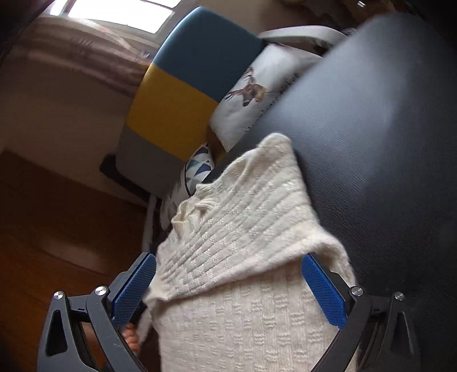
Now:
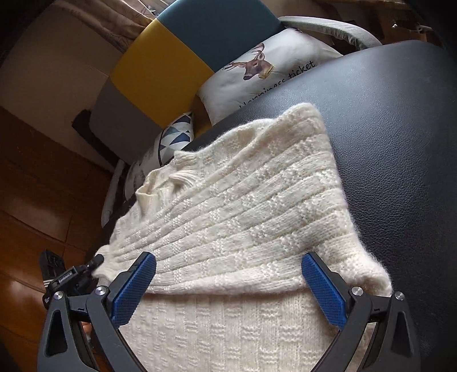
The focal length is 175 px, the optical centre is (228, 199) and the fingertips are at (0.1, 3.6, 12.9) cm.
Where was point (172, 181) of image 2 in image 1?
[198, 208]
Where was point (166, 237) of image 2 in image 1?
[198, 250]
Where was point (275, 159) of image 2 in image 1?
[259, 180]
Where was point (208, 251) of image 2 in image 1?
[226, 252]
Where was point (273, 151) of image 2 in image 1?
[257, 175]
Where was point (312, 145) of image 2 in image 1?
[280, 164]
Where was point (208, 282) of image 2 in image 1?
[227, 273]
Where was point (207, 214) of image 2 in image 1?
[224, 227]
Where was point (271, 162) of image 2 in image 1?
[256, 182]
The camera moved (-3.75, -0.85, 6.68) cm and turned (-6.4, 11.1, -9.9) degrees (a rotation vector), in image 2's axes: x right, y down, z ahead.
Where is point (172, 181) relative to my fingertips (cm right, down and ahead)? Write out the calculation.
In image 1: (198, 208)
Lens distortion: too large to triangulate
Depth ≈ 24.2 cm
Right of the camera ≈ -8.1 cm
Down from the camera ≈ -2.6 cm
From the fingertips = (right, down, depth) - fingertips = (-8.1, -2.6, 24.2) - (0.1, 3.6, 12.9) = (-8.2, -6.2, 11.3) cm
Between the fingers? no
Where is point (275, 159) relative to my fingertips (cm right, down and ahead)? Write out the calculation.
In image 1: (259, 180)
Lens distortion: small
With the camera's turn undone = (259, 180) rotated by (6.4, -11.1, 9.9) degrees = (230, 163)
Shift in x = 230 - 275 = -45 px
Pixels from centre = 230 - 228 = 2 px
Depth = (focal length · move right - pixels from centre · move ahead) / shift = (175 · (-3.75) - 2 · 6.68) / (-45) = (-656.25 - 13.36) / (-45) = -669.61 / (-45) = 14.9 cm
Right of the camera ≈ 4.2 cm
Down from the camera ≈ -3.6 cm
From the fingertips = (right, down, depth) - fingertips = (4.2, -3.6, 14.9) - (0.1, 3.6, 12.9) = (4.1, -7.2, 2.0) cm
Between the fingers? no
